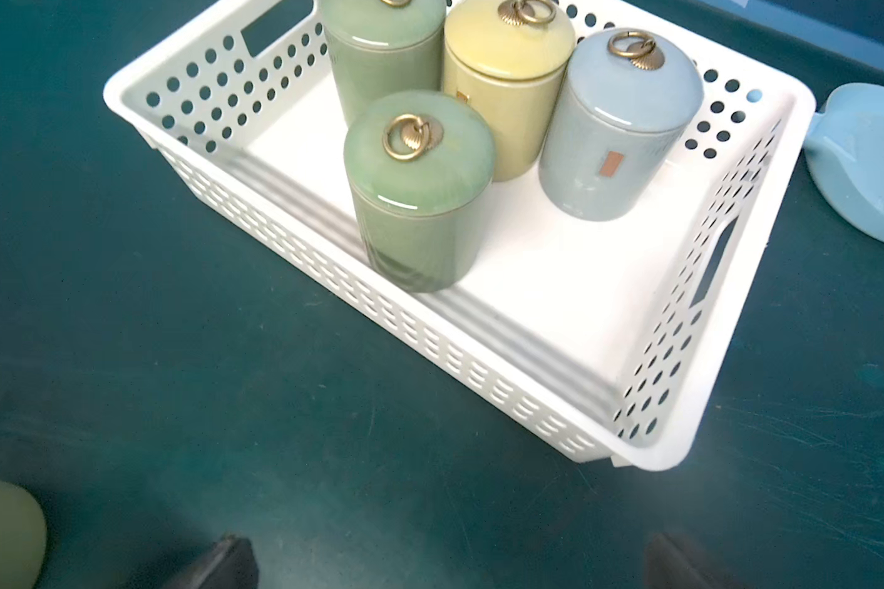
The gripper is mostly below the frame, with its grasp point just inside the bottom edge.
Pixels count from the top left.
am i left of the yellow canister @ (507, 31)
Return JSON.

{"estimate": true}

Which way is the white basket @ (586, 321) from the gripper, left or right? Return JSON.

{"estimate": "right"}

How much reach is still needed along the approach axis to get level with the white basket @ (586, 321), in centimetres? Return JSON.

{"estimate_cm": 20.0}

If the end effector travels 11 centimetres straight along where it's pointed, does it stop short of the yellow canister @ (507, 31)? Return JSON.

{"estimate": true}

